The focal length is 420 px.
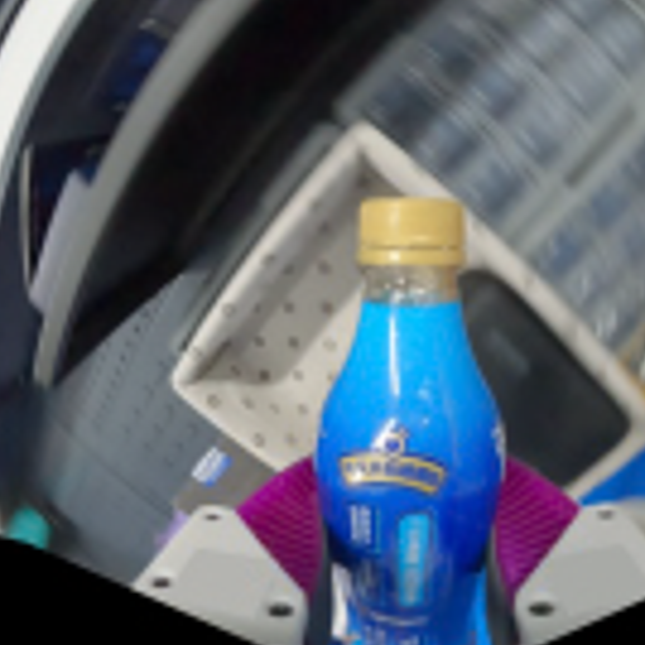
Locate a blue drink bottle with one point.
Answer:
(406, 459)

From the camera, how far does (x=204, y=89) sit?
216 mm

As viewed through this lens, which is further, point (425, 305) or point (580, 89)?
point (580, 89)

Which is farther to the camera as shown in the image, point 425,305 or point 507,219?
point 507,219

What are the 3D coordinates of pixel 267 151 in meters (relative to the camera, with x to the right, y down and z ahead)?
(-0.073, -0.203, 0.477)

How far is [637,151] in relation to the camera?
273 millimetres

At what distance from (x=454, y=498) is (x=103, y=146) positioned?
16.82 inches

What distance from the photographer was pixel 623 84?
250 millimetres

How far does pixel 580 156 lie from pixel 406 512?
0.334 m

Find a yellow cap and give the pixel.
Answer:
(411,233)

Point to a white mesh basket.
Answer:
(291, 315)

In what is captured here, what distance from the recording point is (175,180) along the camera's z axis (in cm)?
31.0

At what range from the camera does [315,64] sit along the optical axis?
14.66 inches

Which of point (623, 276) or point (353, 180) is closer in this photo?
point (353, 180)

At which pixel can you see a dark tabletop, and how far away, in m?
[199, 84], 0.205 m

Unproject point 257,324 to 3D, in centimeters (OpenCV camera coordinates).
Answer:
(-5.9, 0.3, 37.7)

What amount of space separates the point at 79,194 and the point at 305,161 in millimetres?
205

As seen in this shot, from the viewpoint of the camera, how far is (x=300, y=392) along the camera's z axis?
39.9cm

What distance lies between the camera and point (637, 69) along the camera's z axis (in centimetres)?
23.9

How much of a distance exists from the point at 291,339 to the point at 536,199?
248 mm

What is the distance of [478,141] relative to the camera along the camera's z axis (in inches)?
11.90
